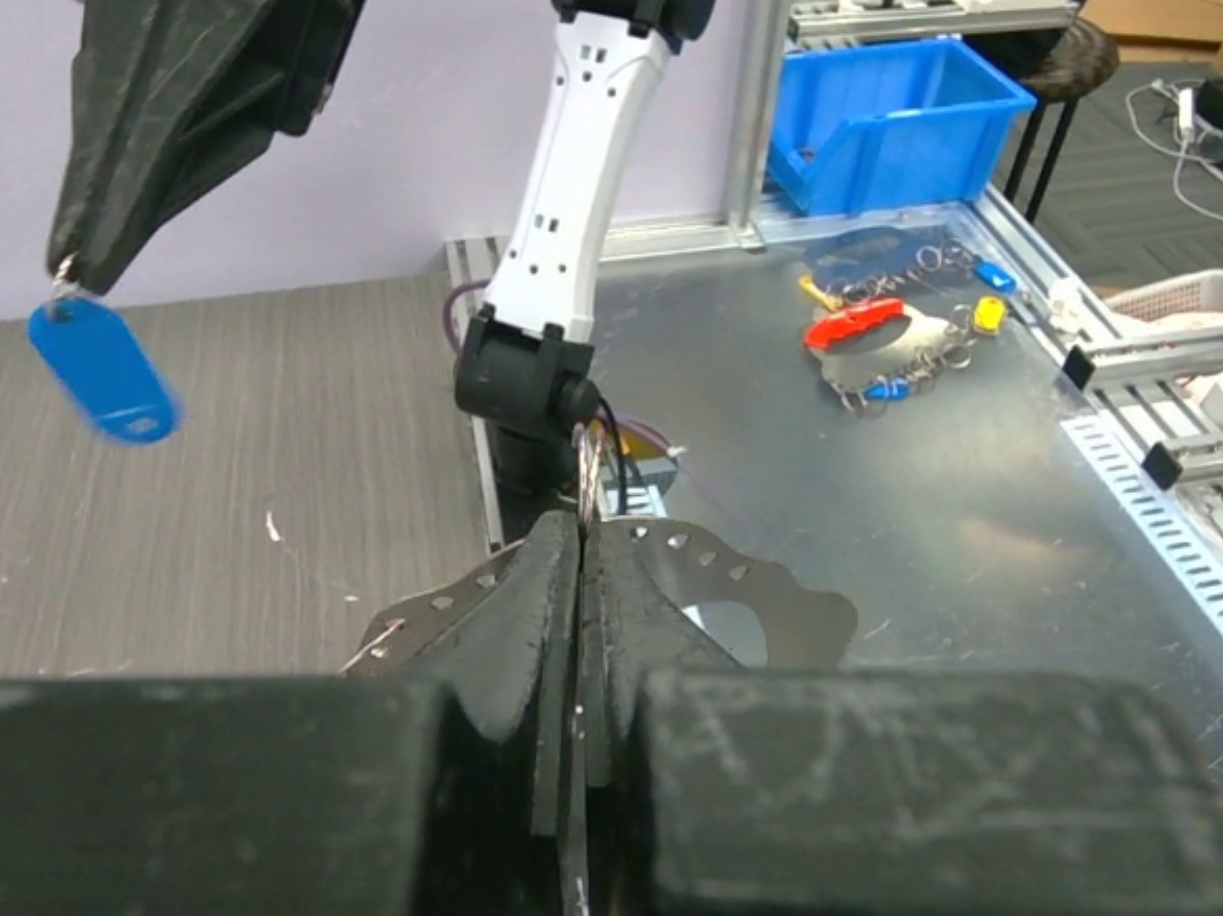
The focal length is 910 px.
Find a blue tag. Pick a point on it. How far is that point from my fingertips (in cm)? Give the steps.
Where the fingertips would meet: pixel (575, 529), depth ≈ 14.9 cm
Blue tag: pixel (84, 341), depth ≈ 20.1 cm
Forward = object depth - fingertip depth = 20.1 - 14.9 = 5.2 cm
Right of the fingertips ≈ -11.1 cm
Down from the fingertips ≈ -3.6 cm
Total distance = √(forward² + right² + down²) = √(5.2² + (-11.1)² + (-3.6)²) = 12.8 cm
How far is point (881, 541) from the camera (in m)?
0.642
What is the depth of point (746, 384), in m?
0.755
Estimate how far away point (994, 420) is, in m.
0.729
